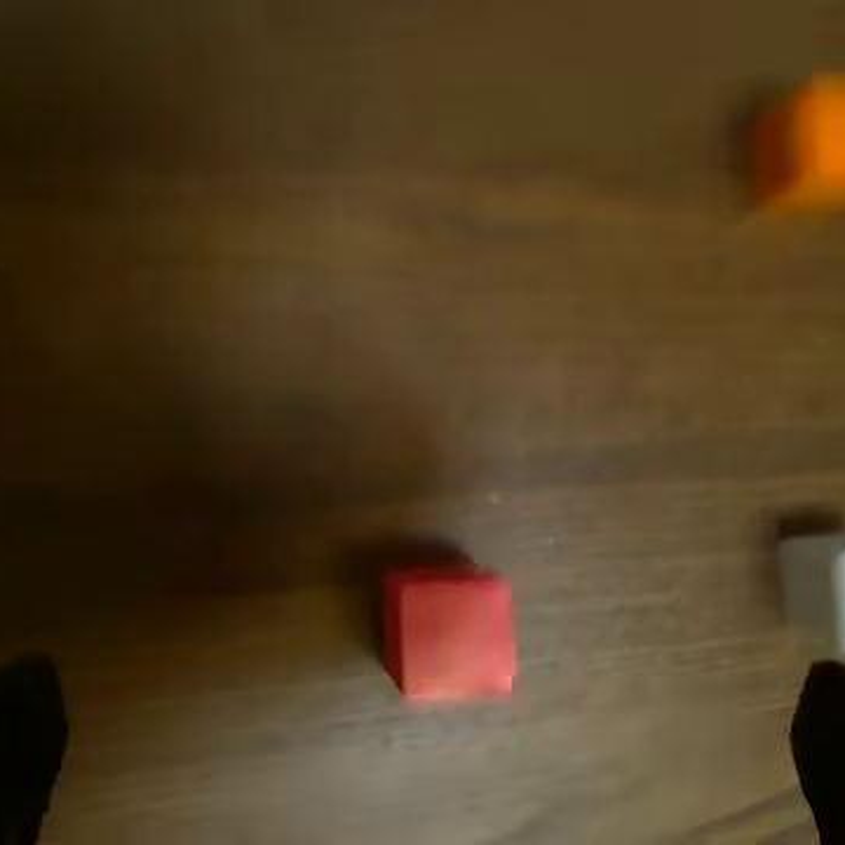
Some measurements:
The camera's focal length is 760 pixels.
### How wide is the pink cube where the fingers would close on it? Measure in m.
About 0.030m.

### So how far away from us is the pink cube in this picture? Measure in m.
About 0.176m.

